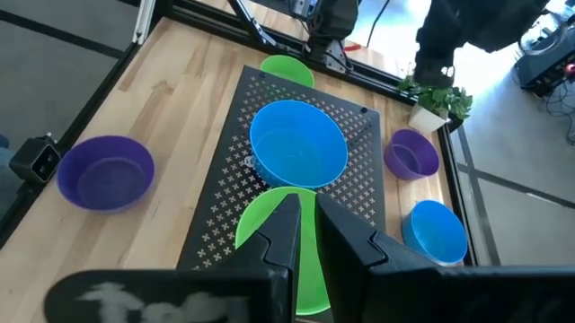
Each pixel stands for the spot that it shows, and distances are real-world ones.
**Question:** For the log: distance between the point at 514,150 and the point at 468,183? Reply in plain English.
**Answer:** The distance separating the point at 514,150 and the point at 468,183 is roughly 0.78 metres.

**Question:** For the log: distance between the point at 531,195 and the point at 234,29? Reply in plain English.
**Answer:** The distance separating the point at 531,195 and the point at 234,29 is roughly 2.51 metres.

**Question:** For the log: distance between the point at 517,90 and the point at 41,33? Reply in plain English.
**Answer:** The distance separating the point at 517,90 and the point at 41,33 is roughly 3.95 metres.

**Question:** Camera-to-point at 56,237 range? Reply in plain English.
**Answer:** The camera sees the point at 56,237 at a depth of 0.38 metres.

**Question:** whether the point at 468,183 is farther from the viewer than the point at 41,33
**Answer:** Yes

**Question:** how much further is the point at 517,90 than the point at 234,29 from the cam
Reply in plain English.
**Answer:** The offset in depth of the point at 517,90 relative to the point at 234,29 is 2.30 metres.

**Question:** How far is the point at 514,150 from me, looking through this camera? Reply in plain English.
**Answer:** The distance from the camera to the point at 514,150 comes out to 2.40 metres.

